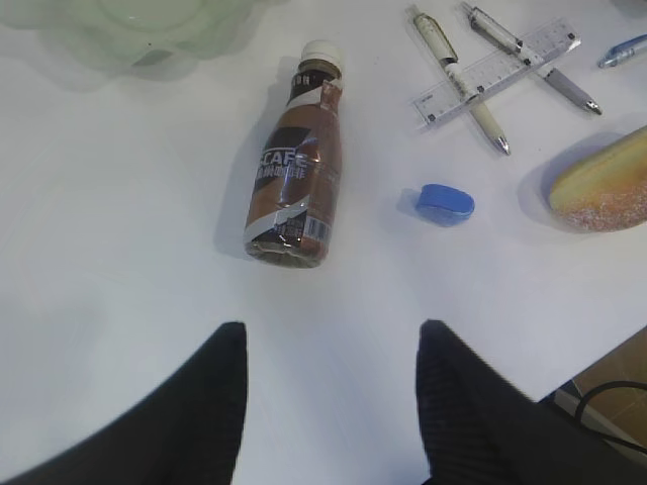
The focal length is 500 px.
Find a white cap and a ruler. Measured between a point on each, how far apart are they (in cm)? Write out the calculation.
White cap: at (317, 50), depth: about 36.7 cm
Ruler: at (497, 71), depth: about 41.6 cm
Difference in the image plane: about 14.9 cm
Depth difference = 41.6 - 36.7 = 4.9 cm
Distance = sqrt(difference in the image plane^2 + depth difference^2) = sqrt(14.9^2 + 4.9^2) = 15.7 cm
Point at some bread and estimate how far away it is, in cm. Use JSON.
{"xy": [598, 194], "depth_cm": 35.7}
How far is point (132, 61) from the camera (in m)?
0.390
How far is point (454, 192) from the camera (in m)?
0.359
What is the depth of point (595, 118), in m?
0.427
